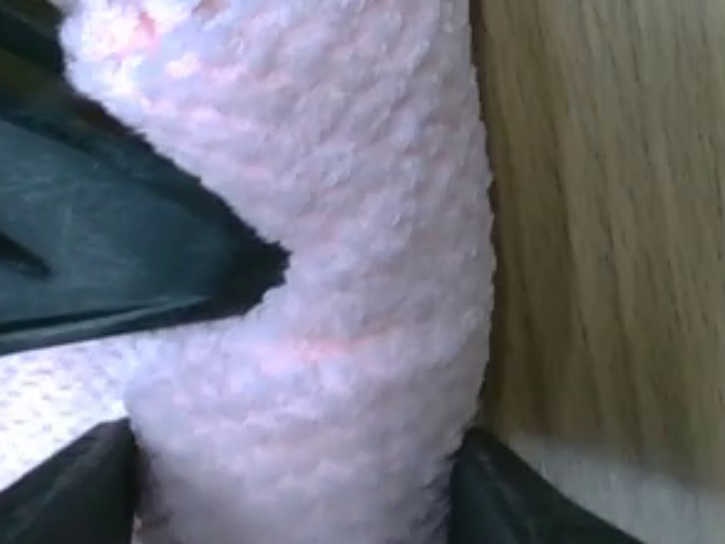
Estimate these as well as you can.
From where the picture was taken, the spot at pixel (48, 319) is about 0.13 m away.
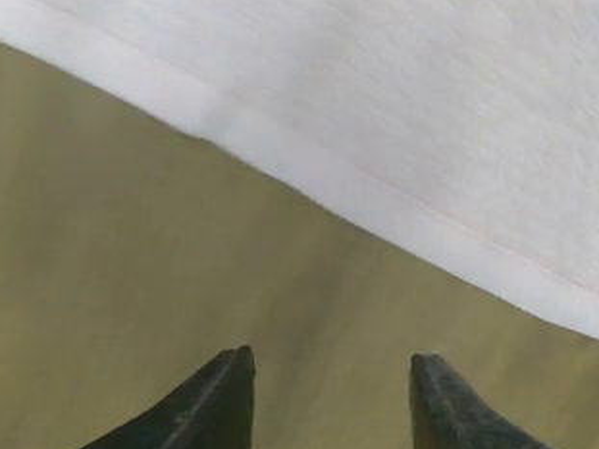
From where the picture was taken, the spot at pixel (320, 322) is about 0.20 m away.
